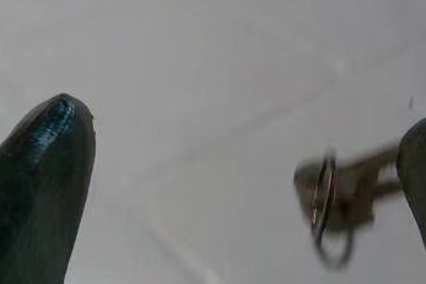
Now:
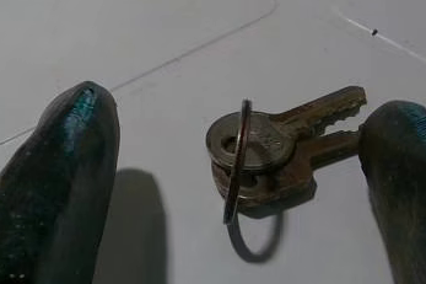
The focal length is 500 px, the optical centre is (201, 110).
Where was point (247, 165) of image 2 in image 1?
[329, 203]
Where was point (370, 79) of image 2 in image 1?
hidden
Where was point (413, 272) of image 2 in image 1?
on the gripper
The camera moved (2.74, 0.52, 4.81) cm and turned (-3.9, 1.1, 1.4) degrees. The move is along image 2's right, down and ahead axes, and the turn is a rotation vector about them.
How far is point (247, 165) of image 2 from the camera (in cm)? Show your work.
Same point in image 1: (329, 203)
Lens distortion: small
With the camera's turn undone = (329, 203) rotated by (3.9, -1.1, -1.4) degrees = (319, 165)
Parallax in x = 319 − 247 = 72 px
Pixels from centre = 319 − 201 = 118 px
Depth = (focal length × move right − pixels from centre × move ahead) / parallax = (500 × 2.74 − 118 × 4.81) / 72 = (1370 − 567.58) / 72 = 802.42 / 72 = 11.1 cm
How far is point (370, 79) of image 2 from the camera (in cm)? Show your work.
Same point in image 1: hidden, so can't triangulate
Estimated depth ≈ 13.9 cm
